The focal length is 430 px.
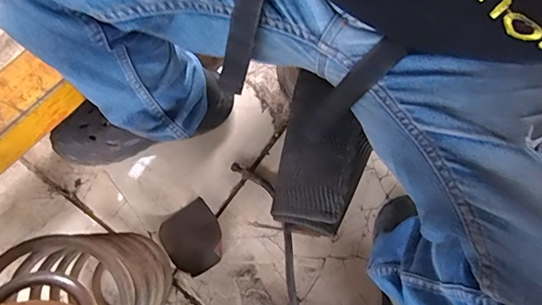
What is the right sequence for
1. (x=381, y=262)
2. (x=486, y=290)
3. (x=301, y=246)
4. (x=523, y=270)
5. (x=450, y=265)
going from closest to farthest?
(x=523, y=270)
(x=486, y=290)
(x=450, y=265)
(x=381, y=262)
(x=301, y=246)

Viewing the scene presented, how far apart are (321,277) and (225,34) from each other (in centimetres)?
41.5

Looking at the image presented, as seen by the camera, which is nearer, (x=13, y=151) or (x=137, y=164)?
(x=13, y=151)

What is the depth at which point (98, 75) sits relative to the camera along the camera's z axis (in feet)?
1.601

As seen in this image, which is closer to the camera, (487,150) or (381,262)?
(487,150)

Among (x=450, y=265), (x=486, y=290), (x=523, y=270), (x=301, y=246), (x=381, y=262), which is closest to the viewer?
(x=523, y=270)

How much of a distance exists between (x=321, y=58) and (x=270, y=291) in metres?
0.388

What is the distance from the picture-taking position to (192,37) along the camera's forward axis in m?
0.422

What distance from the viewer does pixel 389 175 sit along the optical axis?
697mm

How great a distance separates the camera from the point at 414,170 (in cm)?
36.0

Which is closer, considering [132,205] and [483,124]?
[483,124]

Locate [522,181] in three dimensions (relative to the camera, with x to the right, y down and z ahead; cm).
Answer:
(15.6, 1.8, 27.1)

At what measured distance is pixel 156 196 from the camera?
70.0 cm

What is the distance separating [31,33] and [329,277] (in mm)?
507

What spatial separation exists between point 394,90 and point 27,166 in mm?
603

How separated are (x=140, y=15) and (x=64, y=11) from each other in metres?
0.069

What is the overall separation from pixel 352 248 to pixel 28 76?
0.517m

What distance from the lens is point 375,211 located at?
68.6 centimetres

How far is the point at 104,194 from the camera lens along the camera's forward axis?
27.51 inches

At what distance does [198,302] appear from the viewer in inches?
26.00

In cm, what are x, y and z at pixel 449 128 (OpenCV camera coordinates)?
(13.1, -1.8, 31.9)

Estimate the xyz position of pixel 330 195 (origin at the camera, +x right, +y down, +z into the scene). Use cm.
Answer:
(7.0, 5.0, 51.1)

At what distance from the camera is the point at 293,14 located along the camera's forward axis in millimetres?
398
